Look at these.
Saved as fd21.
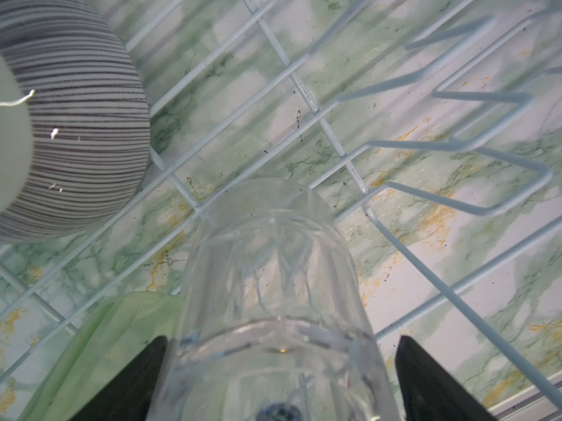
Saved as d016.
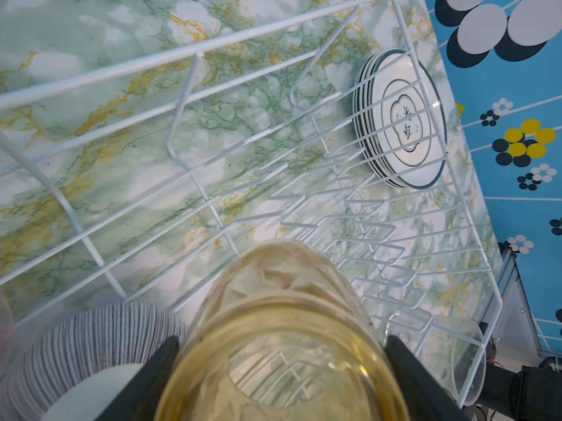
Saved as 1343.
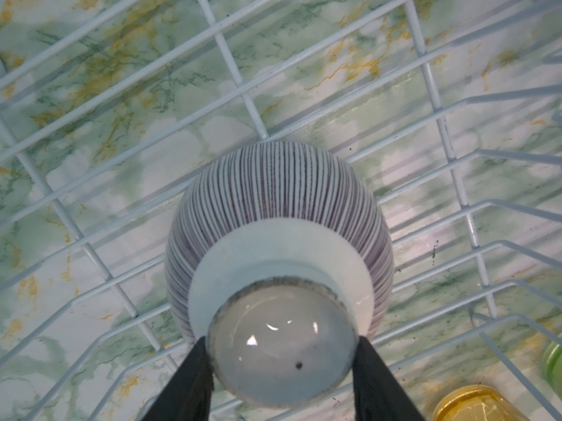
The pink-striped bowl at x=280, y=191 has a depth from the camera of 10 cm.
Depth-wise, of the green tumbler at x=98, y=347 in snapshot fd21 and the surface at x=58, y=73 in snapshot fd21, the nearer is the surface at x=58, y=73 in snapshot fd21.
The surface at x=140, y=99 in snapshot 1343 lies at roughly 14 cm from the camera.
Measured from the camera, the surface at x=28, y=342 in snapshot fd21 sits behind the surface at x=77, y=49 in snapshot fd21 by 10 cm.
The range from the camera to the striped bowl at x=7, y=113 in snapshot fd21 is 8 cm.
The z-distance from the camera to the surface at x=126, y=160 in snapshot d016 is 21 cm.
